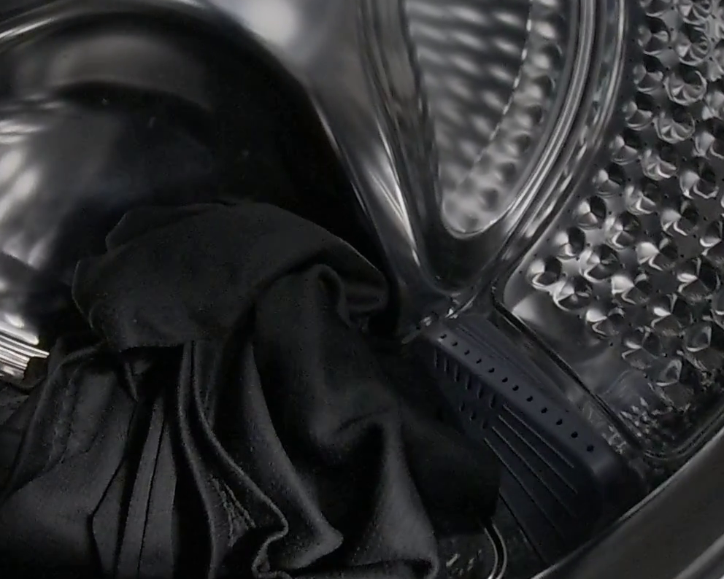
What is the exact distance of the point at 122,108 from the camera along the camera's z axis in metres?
0.145

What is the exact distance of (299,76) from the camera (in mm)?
158

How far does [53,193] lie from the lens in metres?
0.148

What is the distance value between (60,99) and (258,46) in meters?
0.087

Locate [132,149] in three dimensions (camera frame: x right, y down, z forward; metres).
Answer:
(-0.101, -0.071, 0.157)

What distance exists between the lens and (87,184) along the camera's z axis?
0.507 feet

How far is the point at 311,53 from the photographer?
154 mm

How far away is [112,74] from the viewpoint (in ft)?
0.436

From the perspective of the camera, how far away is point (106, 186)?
159 millimetres

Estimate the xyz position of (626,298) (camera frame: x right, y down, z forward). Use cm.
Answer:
(20.7, -0.3, 27.9)

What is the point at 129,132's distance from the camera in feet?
0.501

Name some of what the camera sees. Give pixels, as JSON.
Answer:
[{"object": "drum", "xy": [720, 128]}, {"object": "black garment", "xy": [224, 420]}]
